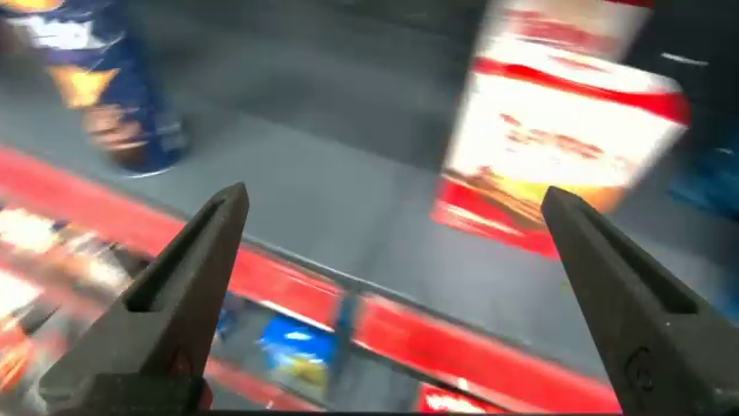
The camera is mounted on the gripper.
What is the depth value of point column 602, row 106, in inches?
roughly 8.9 in
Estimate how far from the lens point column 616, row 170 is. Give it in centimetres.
roughly 25.2 cm
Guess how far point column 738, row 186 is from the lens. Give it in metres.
roughly 0.324 m
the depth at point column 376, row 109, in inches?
roughly 16.4 in
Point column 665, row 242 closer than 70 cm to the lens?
yes
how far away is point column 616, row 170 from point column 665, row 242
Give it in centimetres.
roughly 12.9 cm
